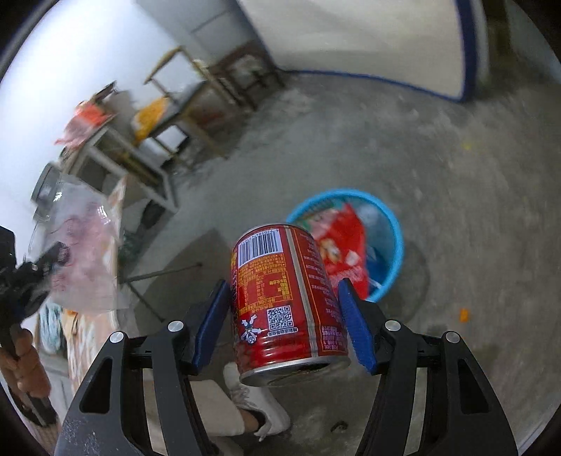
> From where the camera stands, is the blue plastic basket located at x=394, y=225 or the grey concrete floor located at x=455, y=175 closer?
blue plastic basket
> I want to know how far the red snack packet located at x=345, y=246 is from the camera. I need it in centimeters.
41.0
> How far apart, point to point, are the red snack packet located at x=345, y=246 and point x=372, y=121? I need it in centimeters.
61.5
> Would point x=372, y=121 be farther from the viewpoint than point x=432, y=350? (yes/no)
yes
